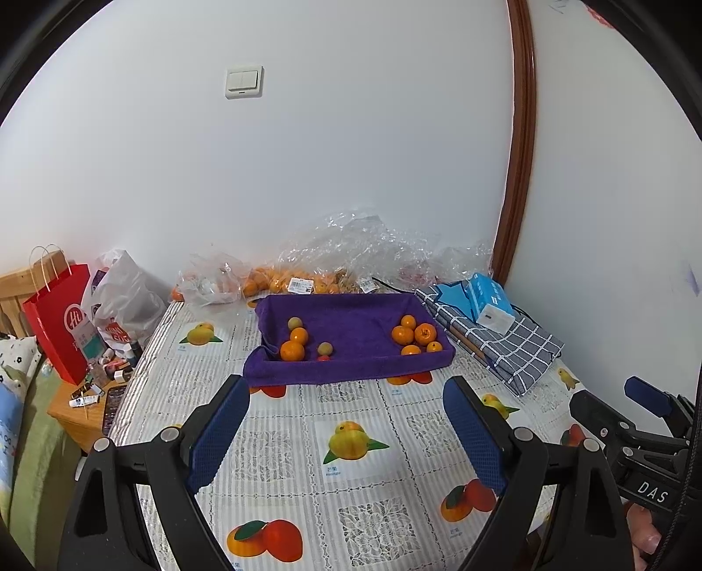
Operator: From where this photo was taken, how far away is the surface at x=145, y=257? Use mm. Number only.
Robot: 600
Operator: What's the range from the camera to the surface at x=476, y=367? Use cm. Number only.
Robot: 46.5
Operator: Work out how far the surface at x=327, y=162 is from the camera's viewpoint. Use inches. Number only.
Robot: 23.5
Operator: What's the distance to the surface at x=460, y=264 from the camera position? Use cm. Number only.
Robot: 75.8
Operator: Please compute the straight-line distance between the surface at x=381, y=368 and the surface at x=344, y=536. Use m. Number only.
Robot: 0.266
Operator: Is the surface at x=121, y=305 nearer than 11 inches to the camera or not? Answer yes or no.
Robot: No
